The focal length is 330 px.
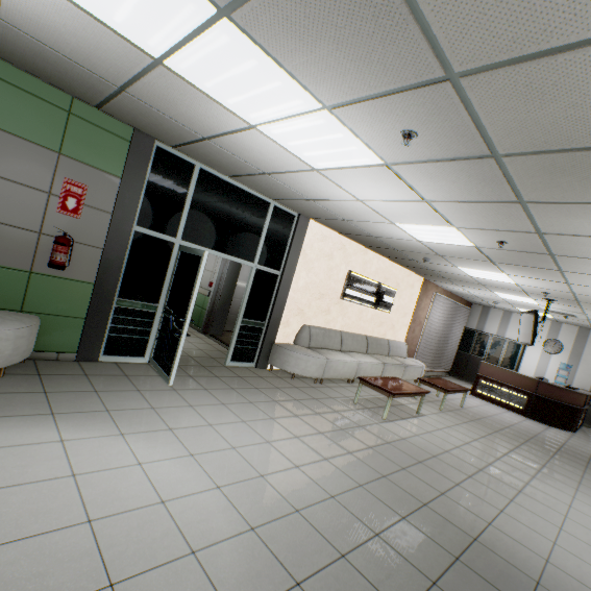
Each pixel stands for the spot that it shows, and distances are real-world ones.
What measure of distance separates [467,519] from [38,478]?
398cm

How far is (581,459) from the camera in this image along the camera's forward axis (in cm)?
723

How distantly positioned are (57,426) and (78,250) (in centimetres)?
236

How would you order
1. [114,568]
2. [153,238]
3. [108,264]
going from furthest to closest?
[153,238] → [108,264] → [114,568]

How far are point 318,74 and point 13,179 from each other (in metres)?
3.68

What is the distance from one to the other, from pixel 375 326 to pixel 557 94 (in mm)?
8120

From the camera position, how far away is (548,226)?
3.90m

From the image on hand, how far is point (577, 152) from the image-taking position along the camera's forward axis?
7.97 ft

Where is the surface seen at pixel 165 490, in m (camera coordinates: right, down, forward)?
(-1.04, 1.55, 2.59)

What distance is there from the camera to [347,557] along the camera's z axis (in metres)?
2.47

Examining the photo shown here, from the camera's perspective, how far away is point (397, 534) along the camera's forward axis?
2.91 metres

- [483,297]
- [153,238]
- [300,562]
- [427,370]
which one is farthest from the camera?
[427,370]

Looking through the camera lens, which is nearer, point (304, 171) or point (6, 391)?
point (6, 391)

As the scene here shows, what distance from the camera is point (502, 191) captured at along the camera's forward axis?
334 cm

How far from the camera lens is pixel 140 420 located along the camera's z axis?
351cm

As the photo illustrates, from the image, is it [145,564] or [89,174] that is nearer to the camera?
[145,564]

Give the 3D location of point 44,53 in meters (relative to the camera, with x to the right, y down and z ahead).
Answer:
(-2.36, -2.27, 3.11)

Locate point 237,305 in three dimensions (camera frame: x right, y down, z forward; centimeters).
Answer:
(-180, 33, 1015)

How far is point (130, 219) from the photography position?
4676 millimetres

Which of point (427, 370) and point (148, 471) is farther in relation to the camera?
point (427, 370)

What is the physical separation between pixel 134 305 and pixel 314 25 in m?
4.34

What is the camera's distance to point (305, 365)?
676cm

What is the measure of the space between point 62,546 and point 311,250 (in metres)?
6.16
